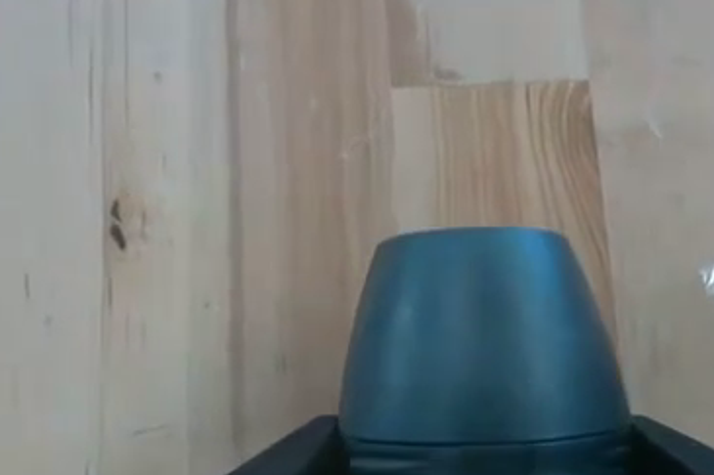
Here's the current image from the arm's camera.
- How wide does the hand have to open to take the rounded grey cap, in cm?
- About 3.9 cm.
